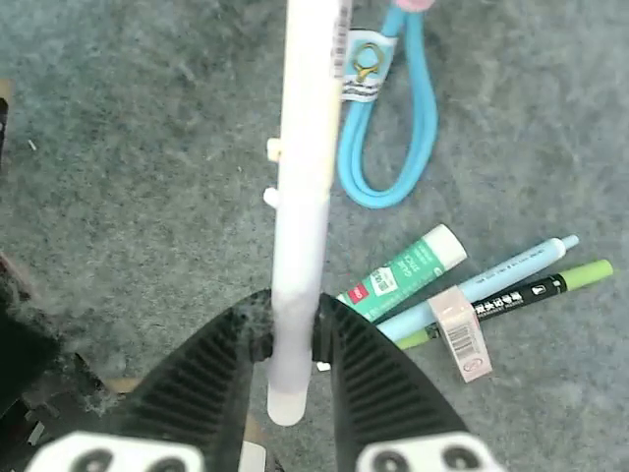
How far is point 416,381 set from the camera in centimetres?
9.6

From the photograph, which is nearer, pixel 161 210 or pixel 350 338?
pixel 350 338

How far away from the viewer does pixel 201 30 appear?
19.5 cm

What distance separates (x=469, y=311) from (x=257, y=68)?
14.9cm

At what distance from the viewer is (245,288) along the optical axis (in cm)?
22.6

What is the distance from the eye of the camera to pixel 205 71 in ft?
0.653

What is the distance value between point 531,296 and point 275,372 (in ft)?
0.520

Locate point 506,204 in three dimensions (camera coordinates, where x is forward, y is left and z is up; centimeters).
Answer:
(22.3, -9.8, 1.3)

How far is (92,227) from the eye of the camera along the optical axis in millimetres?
214

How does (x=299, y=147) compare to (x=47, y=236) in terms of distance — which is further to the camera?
(x=47, y=236)

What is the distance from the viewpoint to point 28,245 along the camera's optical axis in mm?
214

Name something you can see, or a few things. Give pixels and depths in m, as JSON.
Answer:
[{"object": "white pen", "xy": [306, 166], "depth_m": 0.101}]

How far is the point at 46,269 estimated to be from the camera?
0.712ft

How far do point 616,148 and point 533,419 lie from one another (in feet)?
0.505

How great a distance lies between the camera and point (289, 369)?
0.126m

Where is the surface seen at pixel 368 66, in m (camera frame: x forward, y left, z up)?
(0.193, -0.025, 0.071)

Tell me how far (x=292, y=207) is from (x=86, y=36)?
149 mm
